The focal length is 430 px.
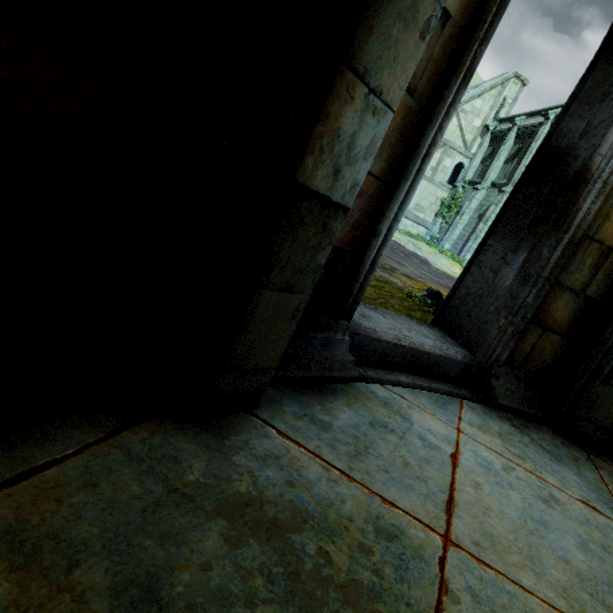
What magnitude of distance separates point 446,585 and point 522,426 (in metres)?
2.23

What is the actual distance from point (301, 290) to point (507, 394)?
8.05 feet

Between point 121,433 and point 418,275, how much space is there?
30.2 feet

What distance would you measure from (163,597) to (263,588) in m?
0.25

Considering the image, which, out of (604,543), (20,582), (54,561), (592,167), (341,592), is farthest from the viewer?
(592,167)

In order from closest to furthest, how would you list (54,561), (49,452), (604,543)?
(54,561) → (49,452) → (604,543)

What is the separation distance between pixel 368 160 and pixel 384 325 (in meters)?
1.73

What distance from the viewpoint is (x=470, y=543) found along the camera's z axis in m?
1.59

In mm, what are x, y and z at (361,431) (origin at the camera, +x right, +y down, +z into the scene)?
(278, 616, 2067)

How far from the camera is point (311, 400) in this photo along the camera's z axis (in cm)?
216

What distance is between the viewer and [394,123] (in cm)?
215

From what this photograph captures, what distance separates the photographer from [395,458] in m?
1.96

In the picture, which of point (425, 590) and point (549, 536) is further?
point (549, 536)

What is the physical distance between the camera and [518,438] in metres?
2.90

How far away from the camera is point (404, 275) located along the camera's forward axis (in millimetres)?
8630

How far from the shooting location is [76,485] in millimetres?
1178

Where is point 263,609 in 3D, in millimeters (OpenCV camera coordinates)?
(-101, 743, 1038)

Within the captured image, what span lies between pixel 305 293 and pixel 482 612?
1244 mm

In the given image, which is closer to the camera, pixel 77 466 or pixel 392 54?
pixel 77 466

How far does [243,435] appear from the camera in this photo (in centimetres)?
166

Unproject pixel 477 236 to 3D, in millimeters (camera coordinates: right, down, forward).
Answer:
(10060, -4056, 24455)

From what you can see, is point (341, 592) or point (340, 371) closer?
point (341, 592)

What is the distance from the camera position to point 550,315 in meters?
3.39
